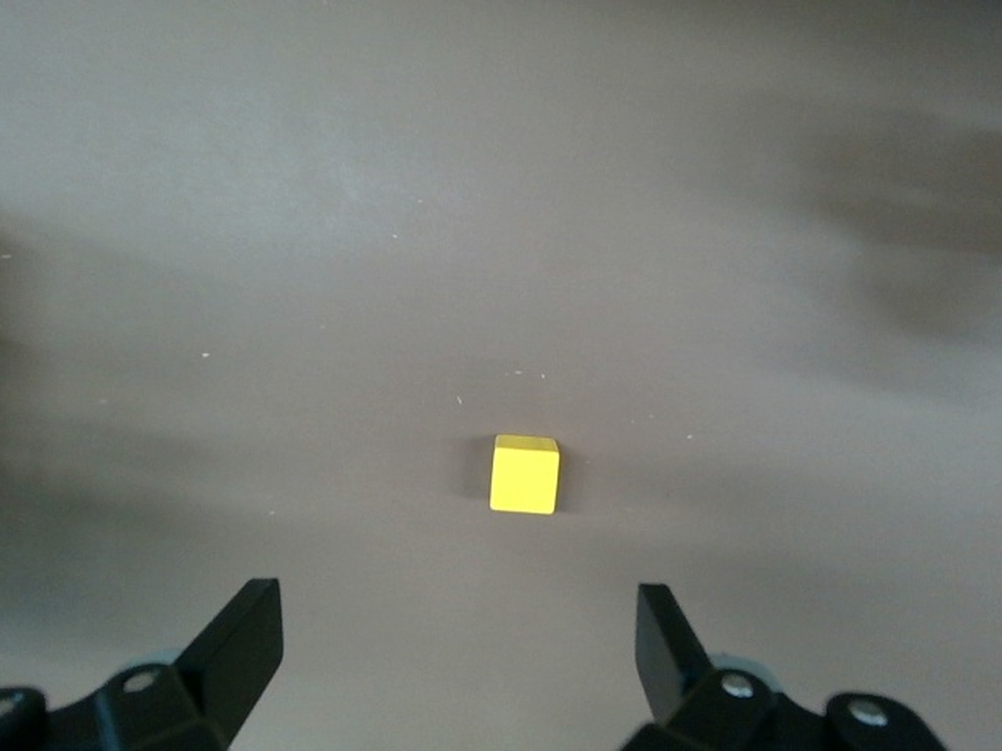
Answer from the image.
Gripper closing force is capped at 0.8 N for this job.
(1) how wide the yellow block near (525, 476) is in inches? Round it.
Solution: 2 inches
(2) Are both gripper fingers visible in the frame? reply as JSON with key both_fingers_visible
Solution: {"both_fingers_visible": "yes"}
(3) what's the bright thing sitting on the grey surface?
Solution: It's a small yellow cube-shaped block.
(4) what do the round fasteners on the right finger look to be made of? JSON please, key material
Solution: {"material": "metal"}
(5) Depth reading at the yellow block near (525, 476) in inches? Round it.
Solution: 18 inches
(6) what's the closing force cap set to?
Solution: 0.8 N
